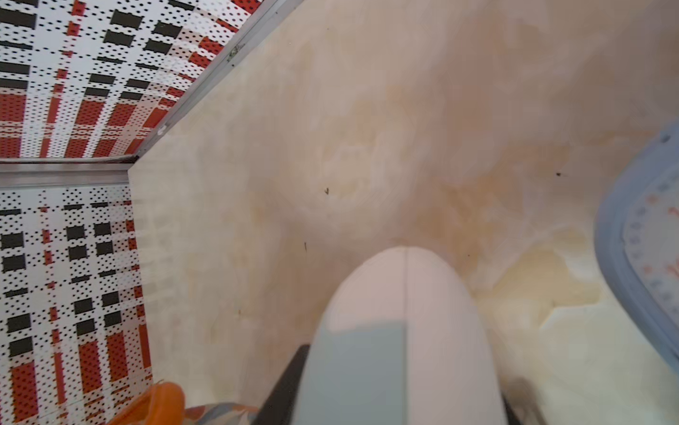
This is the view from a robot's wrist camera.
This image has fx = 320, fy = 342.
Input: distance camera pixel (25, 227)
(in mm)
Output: 546 millimeters from the camera.
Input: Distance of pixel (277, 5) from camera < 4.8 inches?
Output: no
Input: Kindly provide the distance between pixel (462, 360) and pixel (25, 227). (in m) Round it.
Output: Just about 0.69 meters.
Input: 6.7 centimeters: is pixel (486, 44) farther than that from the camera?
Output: yes
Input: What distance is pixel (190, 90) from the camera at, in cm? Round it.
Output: 42 centimeters or so.
